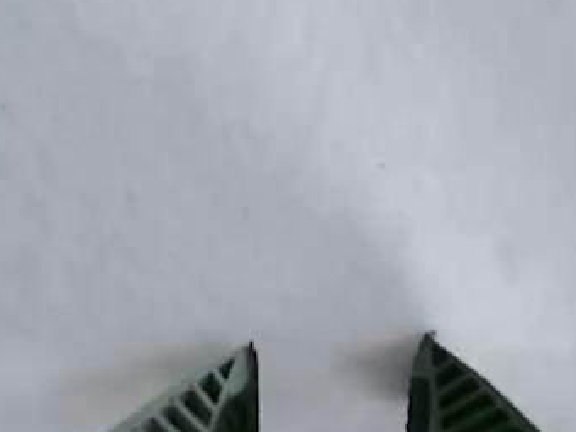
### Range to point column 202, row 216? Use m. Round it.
0.12 m

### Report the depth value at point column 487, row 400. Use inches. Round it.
4 in

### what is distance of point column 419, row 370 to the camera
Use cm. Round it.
11 cm

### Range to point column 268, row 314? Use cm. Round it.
12 cm

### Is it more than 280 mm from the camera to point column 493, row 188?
no

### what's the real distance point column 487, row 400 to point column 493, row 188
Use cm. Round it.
4 cm

